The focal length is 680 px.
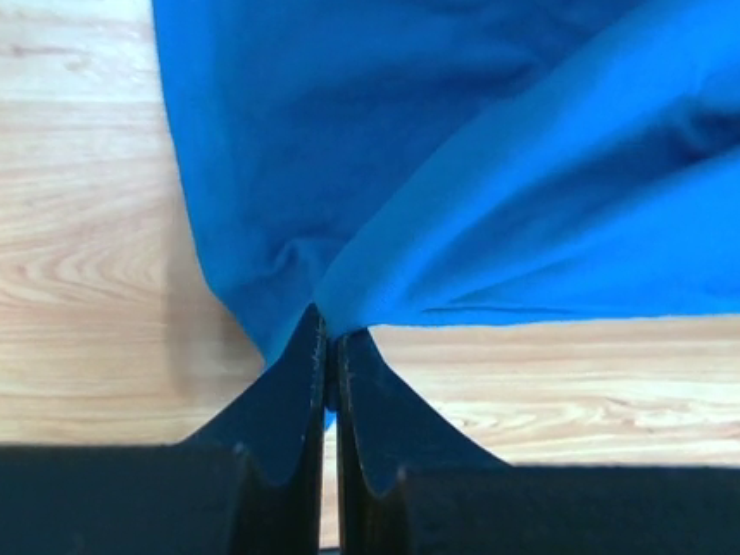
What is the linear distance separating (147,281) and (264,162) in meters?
0.07

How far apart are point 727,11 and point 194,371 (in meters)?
0.24

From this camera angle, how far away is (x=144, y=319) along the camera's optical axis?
0.866 feet

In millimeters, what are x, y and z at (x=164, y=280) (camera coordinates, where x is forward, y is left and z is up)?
(257, 79, -1)

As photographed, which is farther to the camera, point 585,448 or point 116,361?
point 585,448

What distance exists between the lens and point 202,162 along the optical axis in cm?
22.8

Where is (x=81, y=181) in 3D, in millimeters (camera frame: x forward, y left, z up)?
(230, 102, 34)

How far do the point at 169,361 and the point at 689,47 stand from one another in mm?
224

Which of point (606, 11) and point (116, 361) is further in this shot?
point (116, 361)

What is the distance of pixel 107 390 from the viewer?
0.913 feet

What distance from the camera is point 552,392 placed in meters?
0.33

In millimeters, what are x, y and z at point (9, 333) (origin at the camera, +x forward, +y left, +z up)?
(255, 140, -22)

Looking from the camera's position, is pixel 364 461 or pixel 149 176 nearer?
pixel 364 461

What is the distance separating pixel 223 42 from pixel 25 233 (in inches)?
4.00

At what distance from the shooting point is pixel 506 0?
0.22 metres

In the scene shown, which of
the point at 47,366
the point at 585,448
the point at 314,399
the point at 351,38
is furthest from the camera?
the point at 585,448

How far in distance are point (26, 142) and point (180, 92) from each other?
0.06m

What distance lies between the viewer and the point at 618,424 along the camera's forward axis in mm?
350

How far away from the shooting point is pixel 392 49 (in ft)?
0.71

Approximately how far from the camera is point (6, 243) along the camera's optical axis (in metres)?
0.24

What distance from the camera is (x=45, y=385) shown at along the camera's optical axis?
271 mm

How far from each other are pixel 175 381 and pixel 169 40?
0.14 meters

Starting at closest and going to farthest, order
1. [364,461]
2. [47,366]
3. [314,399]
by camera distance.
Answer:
[364,461]
[314,399]
[47,366]
